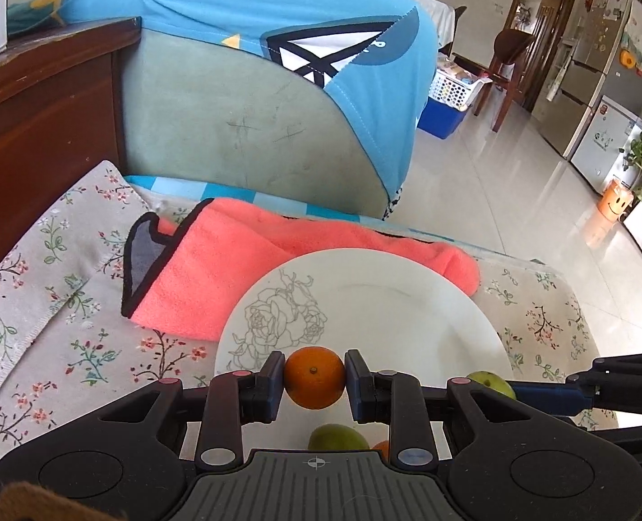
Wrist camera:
Q1. Say which is nearer to the lens: the orange mandarin near (314, 383) or the white plate near (384, 300). Return JSON.
A1. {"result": "orange mandarin"}

Q2. From the blue cover near (249, 4), how far is the orange mandarin near (314, 383)? (in inches) Return JSON.
A2. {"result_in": 11.7}

Q3. does the pink towel near (227, 264) exceed 20 in in distance from the camera
Return JSON.
A3. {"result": false}

Q4. When you look at this picture and think about how far things are from the camera, which would you say is nearer, the surface at (541, 65) or the surface at (105, 82)? Return JSON.
A4. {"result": "surface at (105, 82)"}

Q5. How far off is the surface at (90, 167) from whoever took this picture? (in inches) Return JSON.
A5. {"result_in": 10.7}

Q6. What depth does the camera see the blue cover near (249, 4) at? (in inches) Return JSON.
A6. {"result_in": 8.9}

